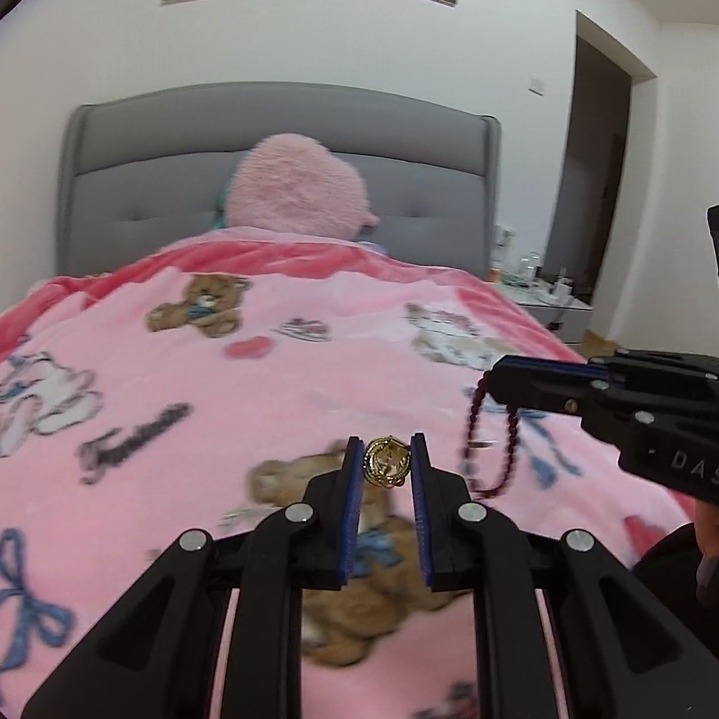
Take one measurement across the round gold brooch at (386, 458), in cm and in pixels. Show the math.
True size ≈ 1.9 cm
Edges: (386, 436), (386, 488)
Size in pixels = 488 − 436 = 52 px
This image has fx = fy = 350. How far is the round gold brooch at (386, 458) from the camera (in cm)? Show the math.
Distance = focal length × true size ÷ size in pixels = 350 × 1.9 ÷ 52 = 12.8 cm
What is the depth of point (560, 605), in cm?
5.5
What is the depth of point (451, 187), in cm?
108.5
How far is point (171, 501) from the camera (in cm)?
26.6
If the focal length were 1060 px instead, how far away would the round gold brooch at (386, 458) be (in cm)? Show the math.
Distance = focal length × true size ÷ size in pixels = 1060 × 1.9 ÷ 52 = 38.7 cm
